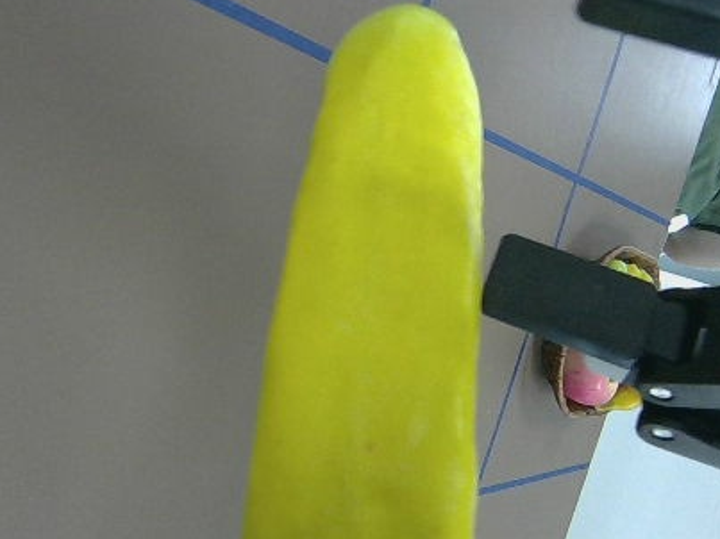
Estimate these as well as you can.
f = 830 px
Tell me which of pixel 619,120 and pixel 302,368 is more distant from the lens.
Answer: Pixel 619,120, by depth.
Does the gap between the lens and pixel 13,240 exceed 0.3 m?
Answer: Yep.
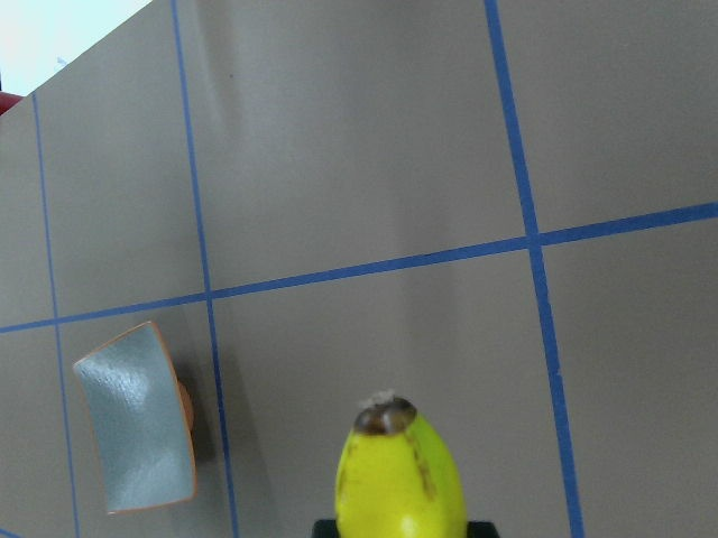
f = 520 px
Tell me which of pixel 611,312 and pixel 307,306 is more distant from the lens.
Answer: Pixel 307,306, by depth.
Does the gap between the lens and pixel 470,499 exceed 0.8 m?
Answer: Nope.
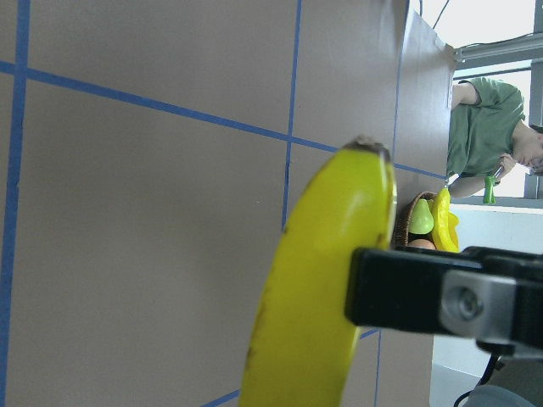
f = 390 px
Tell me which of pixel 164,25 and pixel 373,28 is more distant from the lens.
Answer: Pixel 373,28, by depth.
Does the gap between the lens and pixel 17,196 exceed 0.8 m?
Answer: Nope.
